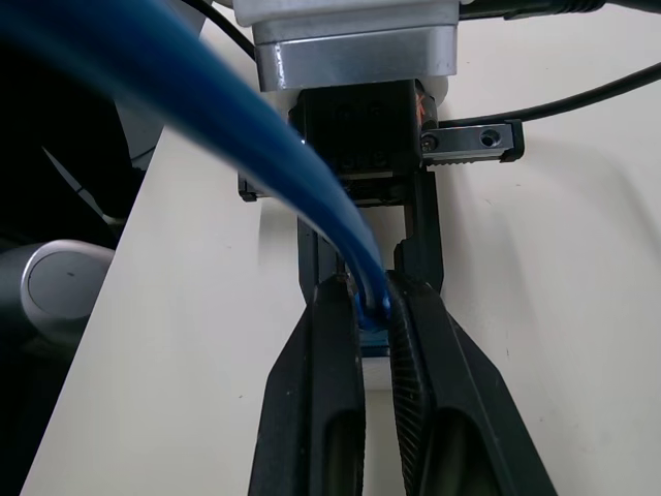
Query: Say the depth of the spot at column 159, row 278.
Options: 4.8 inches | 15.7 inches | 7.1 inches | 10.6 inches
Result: 7.1 inches
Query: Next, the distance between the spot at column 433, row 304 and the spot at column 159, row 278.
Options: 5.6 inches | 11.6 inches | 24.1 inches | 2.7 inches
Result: 5.6 inches
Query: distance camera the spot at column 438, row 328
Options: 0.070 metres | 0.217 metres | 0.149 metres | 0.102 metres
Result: 0.070 metres
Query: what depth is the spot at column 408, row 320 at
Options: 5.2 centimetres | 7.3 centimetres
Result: 7.3 centimetres
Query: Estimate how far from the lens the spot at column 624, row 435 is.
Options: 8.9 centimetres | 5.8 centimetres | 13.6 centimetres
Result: 13.6 centimetres
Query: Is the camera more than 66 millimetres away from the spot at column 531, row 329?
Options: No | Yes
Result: Yes
